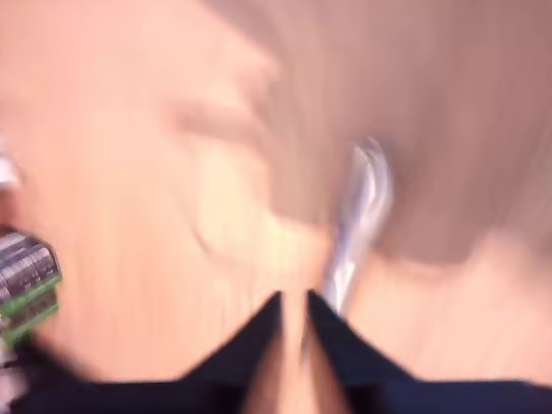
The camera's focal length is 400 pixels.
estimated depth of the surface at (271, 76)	6 inches
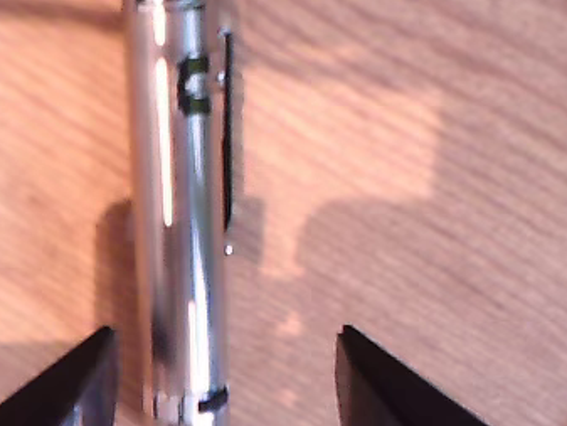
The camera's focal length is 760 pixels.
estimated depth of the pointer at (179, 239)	5 inches
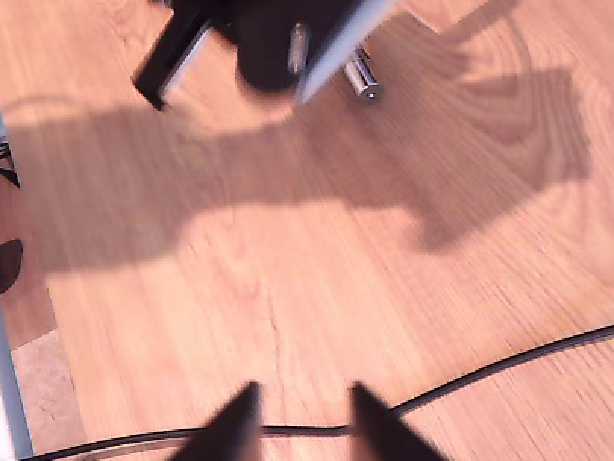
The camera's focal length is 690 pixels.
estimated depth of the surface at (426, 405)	13 inches
